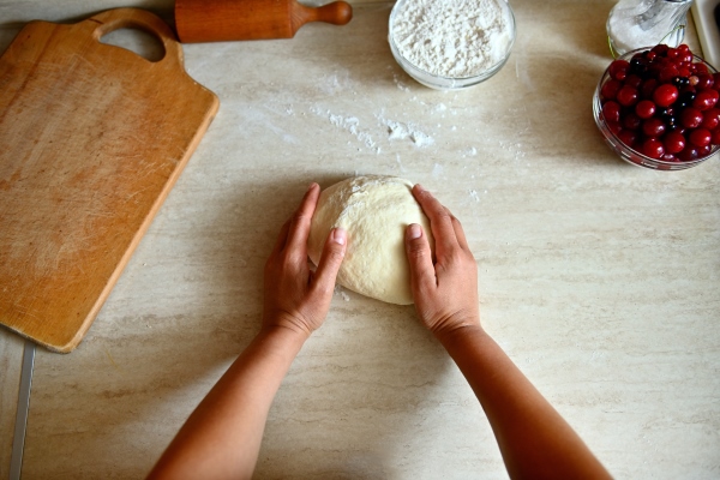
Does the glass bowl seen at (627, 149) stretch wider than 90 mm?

yes

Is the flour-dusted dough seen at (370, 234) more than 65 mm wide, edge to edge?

yes

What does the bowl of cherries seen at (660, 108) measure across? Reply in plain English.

Around 144 mm, I'd say.

